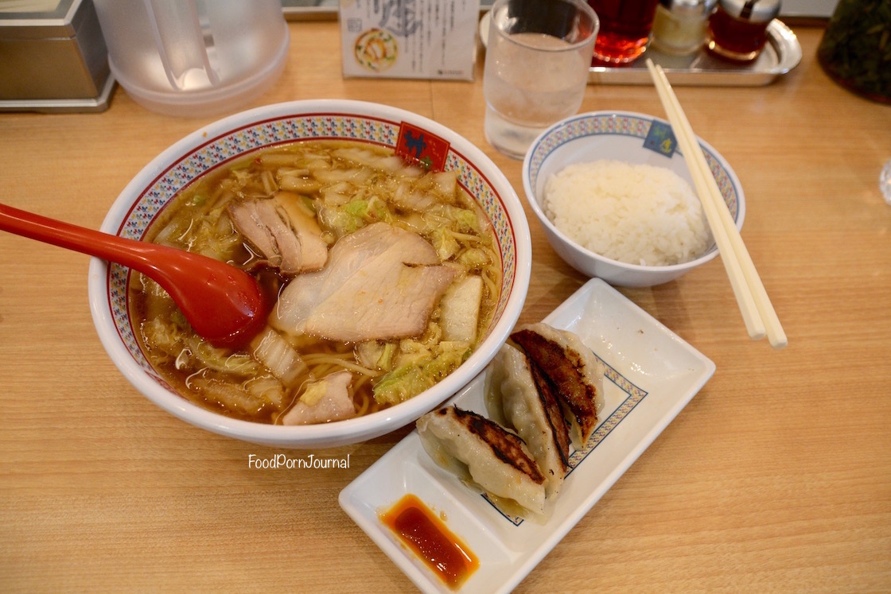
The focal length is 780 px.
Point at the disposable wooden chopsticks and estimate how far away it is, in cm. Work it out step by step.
Position in the image: (721, 223)
Endpoints: (650, 60), (775, 347)
Size in pixels = √((775 − 650)² + (347 − 60)²) = 313 px
Physical size ≈ 15.8 cm
Distance from the camera = focal length × physical size ÷ size in pixels = 780 × 15.8 ÷ 313 = 39.4 cm
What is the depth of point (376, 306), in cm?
37.9
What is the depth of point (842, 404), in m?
0.417
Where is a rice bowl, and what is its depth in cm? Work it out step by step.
Position in the image: (628, 150)
Endpoints: (531, 145), (741, 227)
Size in pixels = √((741 − 531)² + (227 − 145)²) = 225 px
Physical size ≈ 13.9 cm
Distance from the camera = focal length × physical size ÷ size in pixels = 780 × 13.9 ÷ 225 = 48.2 cm
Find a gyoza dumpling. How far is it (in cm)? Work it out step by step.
Position in the image: (529, 413)
Endpoints: (499, 351), (562, 483)
Size in pixels = √((562 − 499)² + (483 − 351)²) = 146 px
Physical size ≈ 6.9 cm
Distance from the camera = focal length × physical size ÷ size in pixels = 780 × 6.9 ÷ 146 = 36.9 cm
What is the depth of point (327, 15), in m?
0.608
